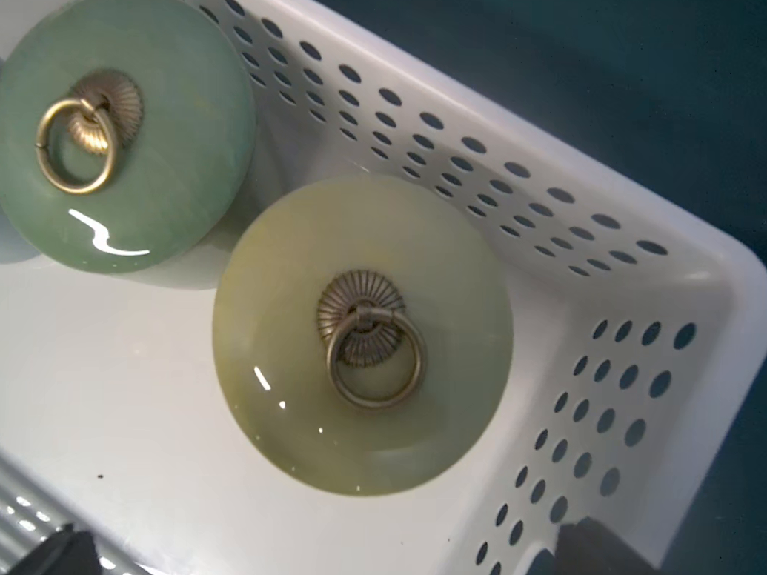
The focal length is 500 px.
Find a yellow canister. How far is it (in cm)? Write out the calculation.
Position in the image: (284, 353)
Endpoints: (212, 334), (512, 334)
Apparent size = 512 - 212 = 300 px
Real size ≈ 7.8 cm
Distance from the camera = focal length · real size / apparent size = 500 · 7.8 / 300 = 13.0 cm
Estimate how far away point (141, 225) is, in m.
0.137
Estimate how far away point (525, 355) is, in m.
0.211
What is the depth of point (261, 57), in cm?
18.1
